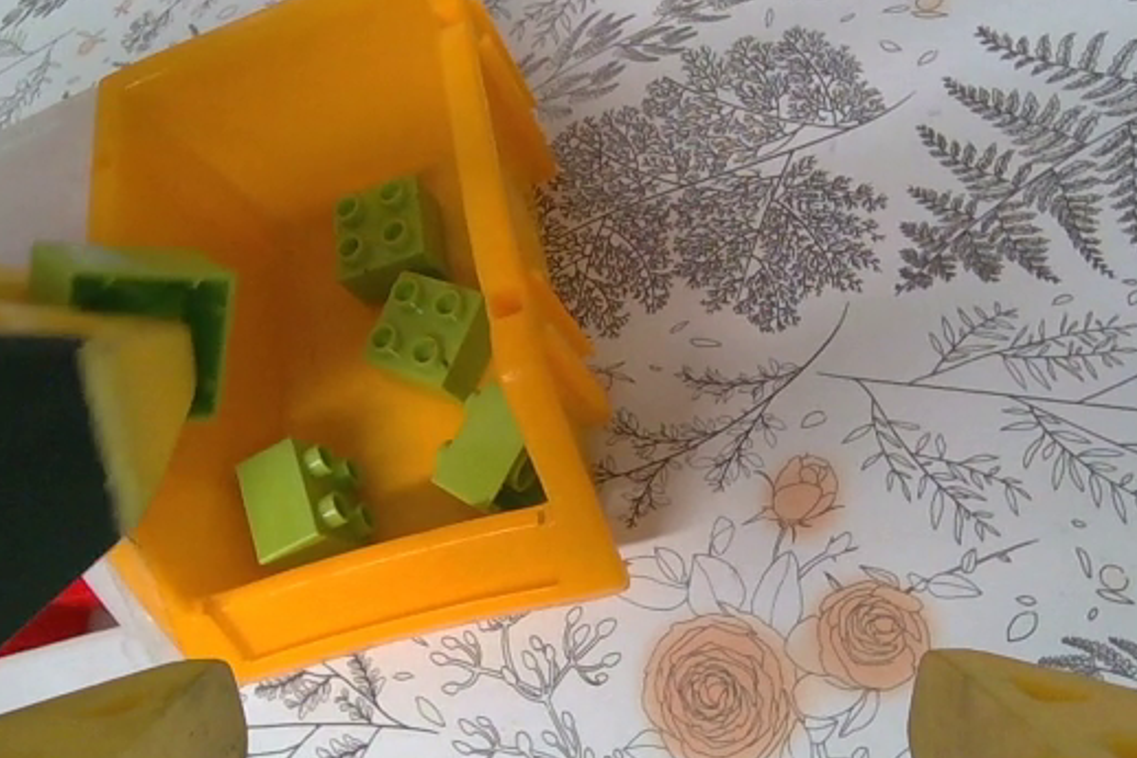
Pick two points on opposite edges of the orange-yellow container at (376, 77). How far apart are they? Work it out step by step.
True size ≈ 18.0 cm
Edges: (254, 14), (394, 635)
Size in pixels = sqrt((394 - 254)^2 + (635 - 14)^2) = 637 px
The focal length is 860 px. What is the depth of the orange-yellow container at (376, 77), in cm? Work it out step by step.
Depth = focal length * true size / size in pixels = 860 * 18.0 / 637 = 24.3 cm
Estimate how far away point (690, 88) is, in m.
0.287
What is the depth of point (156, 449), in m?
0.148
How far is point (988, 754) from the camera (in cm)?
7.8
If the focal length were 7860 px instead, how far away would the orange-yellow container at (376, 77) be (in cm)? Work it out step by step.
Depth = focal length * true size / size in pixels = 7860 * 18.0 / 637 = 222.1 cm
